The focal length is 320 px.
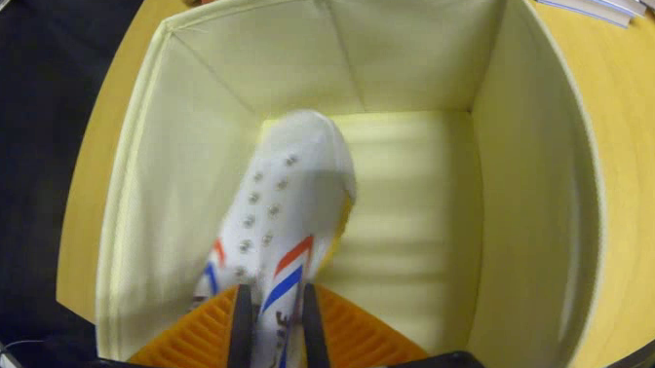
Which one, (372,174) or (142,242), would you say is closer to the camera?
(142,242)

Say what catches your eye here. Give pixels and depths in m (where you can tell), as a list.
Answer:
- yellow wooden tabletop [632,122]
- white shoe [281,218]
- storage box [524,189]: 0.156 m

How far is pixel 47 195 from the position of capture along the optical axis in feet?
1.90

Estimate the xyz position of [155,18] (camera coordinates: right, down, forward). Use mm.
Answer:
(-304, -346, 446)

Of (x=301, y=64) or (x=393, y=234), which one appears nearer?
(x=301, y=64)

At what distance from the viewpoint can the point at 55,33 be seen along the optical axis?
0.55m

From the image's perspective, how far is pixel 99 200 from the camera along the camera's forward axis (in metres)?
0.37

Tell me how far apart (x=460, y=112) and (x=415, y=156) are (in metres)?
0.07

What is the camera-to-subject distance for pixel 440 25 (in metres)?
0.16

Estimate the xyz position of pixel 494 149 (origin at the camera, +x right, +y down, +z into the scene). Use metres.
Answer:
(0.123, -0.026, 0.211)

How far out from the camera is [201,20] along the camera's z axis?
161mm

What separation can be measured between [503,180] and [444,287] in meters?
0.11

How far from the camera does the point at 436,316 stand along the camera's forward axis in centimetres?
23.2

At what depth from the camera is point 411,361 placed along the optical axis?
2.90 inches

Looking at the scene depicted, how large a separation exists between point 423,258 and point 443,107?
15.1 cm

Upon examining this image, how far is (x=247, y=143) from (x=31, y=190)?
0.71 m

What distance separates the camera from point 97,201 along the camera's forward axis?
0.37 meters
